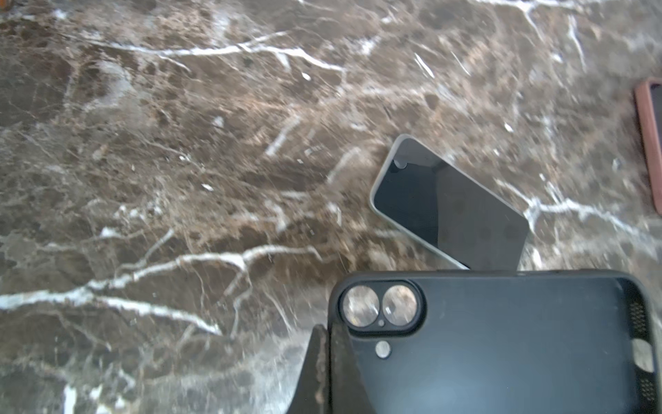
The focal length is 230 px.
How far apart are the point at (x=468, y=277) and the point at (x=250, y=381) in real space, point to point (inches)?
6.1 inches
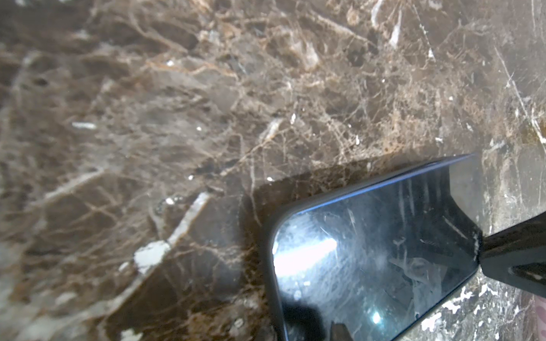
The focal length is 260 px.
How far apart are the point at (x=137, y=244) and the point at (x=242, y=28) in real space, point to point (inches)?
3.1 inches
